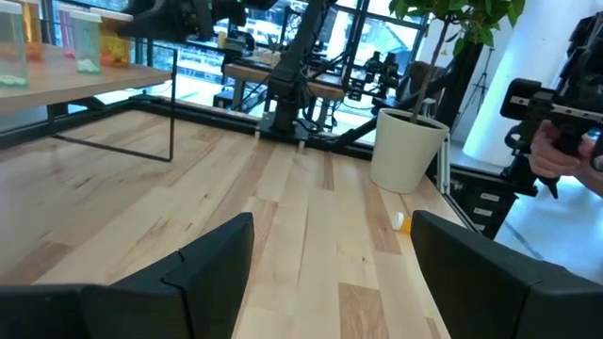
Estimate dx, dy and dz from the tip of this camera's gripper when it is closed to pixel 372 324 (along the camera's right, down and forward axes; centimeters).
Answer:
(5.5, 12.6, 17.9)

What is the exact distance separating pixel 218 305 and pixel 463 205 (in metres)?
0.805

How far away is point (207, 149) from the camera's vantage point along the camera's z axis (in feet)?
1.970

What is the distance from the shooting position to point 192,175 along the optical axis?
19.17 inches

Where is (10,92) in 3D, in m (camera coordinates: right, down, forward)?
(-0.223, -0.060, 0.230)

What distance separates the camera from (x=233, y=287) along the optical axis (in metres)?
0.084

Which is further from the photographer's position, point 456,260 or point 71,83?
point 71,83

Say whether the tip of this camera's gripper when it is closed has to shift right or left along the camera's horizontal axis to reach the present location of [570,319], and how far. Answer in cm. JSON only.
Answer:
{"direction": "right", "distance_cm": 3.3}

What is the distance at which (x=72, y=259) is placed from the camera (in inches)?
11.16

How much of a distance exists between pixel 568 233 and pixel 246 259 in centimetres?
363.1

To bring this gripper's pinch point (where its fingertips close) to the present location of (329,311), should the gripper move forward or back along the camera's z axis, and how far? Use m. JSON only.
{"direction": "forward", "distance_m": 0.183}

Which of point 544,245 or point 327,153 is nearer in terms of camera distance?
point 327,153

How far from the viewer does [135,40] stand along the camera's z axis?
1.331ft

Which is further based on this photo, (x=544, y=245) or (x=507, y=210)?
(x=544, y=245)

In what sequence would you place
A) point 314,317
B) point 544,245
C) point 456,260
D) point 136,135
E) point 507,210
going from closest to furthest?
point 456,260 < point 314,317 < point 136,135 < point 507,210 < point 544,245

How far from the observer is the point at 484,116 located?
12.450 feet

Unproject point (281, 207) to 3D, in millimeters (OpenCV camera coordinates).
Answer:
(-34, 52, 451)

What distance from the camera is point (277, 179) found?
0.538 meters

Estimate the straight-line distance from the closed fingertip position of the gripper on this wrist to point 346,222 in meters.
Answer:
0.351

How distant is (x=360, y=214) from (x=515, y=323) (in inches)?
16.79

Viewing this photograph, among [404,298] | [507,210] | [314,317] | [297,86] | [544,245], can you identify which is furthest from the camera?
[544,245]

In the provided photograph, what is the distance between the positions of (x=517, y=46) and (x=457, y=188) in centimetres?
365.1

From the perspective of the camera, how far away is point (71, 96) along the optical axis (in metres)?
0.278

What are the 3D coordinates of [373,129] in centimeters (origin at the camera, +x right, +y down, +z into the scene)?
(16.3, -10.1, 72.2)

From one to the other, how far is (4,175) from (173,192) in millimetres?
200

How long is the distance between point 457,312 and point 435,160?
0.681m

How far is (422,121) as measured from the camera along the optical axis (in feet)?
2.045
